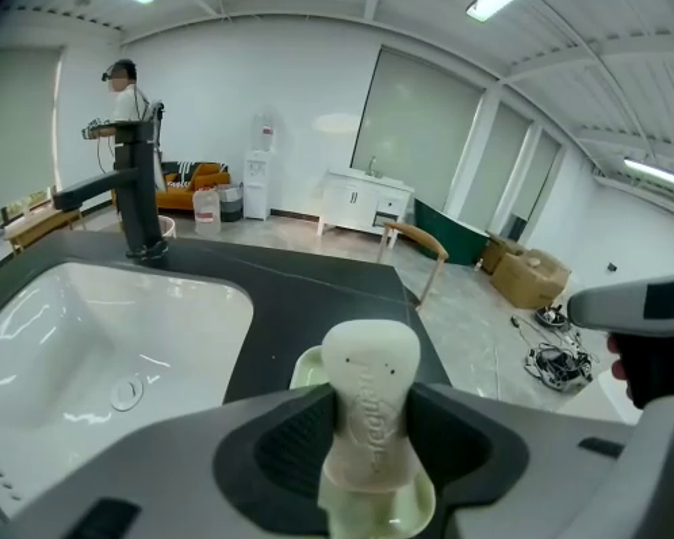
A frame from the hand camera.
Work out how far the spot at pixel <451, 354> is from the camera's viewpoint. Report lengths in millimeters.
1041 mm.
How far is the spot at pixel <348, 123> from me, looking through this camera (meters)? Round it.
2.18 m.
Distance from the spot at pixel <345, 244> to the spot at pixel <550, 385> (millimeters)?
2256 mm.
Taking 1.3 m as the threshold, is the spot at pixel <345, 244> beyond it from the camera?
Yes.
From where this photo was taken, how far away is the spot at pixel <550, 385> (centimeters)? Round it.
83 cm.
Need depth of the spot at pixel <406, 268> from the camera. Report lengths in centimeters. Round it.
196 cm.
